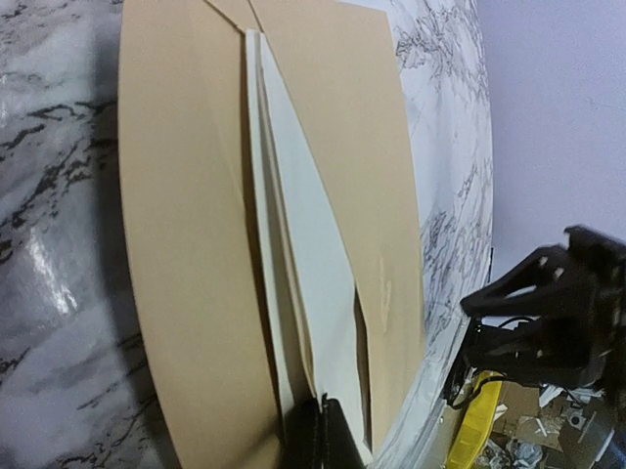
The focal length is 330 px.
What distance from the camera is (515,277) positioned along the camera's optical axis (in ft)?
0.639

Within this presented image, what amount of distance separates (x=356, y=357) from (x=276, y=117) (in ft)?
0.319

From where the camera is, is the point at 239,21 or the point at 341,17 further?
the point at 341,17

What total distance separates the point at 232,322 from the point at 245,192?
3.0 centimetres

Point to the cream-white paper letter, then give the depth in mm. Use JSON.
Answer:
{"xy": [313, 293], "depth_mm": 99}

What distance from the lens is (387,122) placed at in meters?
0.135

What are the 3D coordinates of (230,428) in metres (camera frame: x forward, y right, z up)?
(0.073, -0.023, -0.048)

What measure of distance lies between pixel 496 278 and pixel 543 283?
0.475m

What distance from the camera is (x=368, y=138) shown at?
0.123 metres

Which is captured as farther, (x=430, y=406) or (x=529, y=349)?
(x=430, y=406)

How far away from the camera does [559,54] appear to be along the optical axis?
1.168 feet

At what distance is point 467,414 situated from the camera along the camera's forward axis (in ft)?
2.056

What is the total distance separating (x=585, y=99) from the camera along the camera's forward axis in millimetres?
363

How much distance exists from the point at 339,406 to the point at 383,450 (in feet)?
0.493

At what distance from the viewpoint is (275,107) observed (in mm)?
79

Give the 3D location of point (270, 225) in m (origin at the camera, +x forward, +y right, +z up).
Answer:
(0.081, -0.012, 0.004)

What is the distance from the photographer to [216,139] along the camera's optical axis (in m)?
0.066
